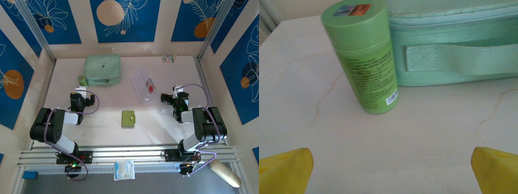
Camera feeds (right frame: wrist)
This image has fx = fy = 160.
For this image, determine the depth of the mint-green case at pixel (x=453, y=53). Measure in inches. roughly 5.9 in
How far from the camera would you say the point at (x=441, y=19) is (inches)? roughly 5.2 in
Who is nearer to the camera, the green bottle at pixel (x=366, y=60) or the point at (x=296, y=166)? the point at (x=296, y=166)
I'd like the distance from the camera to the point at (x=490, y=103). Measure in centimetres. roughly 17.1 cm
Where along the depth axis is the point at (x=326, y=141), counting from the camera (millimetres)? roughly 171 mm
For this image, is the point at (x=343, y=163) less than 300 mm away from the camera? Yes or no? yes
